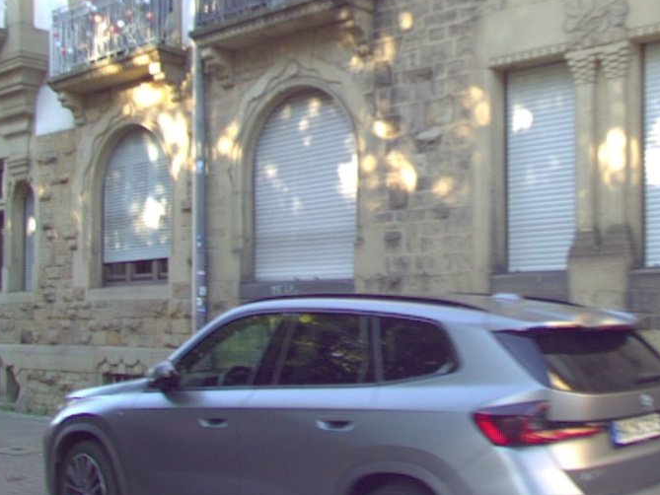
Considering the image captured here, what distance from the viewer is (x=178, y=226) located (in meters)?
12.3

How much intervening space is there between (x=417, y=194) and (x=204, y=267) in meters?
3.27

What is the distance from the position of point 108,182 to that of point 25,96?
207 cm

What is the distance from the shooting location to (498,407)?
4315 millimetres

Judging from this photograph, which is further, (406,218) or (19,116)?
(19,116)

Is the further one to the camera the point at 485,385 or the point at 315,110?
the point at 315,110

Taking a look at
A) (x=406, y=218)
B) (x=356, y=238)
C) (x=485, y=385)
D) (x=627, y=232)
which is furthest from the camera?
(x=356, y=238)

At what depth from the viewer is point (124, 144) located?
531 inches

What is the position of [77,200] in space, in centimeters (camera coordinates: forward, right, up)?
(1394, -350, 63)

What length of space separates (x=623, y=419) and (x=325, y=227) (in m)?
6.65

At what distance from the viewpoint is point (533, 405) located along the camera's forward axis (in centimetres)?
426

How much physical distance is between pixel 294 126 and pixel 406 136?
1.92 m

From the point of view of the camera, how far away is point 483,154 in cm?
910

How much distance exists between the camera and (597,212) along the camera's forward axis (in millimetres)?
8395

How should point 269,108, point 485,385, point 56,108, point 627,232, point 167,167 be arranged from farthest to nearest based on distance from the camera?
point 56,108
point 167,167
point 269,108
point 627,232
point 485,385

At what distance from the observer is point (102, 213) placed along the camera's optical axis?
13.9m

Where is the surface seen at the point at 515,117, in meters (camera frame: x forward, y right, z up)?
(9.21, 1.74, 1.18)

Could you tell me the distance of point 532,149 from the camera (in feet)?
29.7

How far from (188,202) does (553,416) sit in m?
8.49

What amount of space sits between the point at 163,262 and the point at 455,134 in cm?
497

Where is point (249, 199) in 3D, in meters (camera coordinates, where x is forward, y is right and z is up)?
(11.65, -0.94, 0.54)

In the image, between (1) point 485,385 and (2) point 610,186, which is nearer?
(1) point 485,385

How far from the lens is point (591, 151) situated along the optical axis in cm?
845
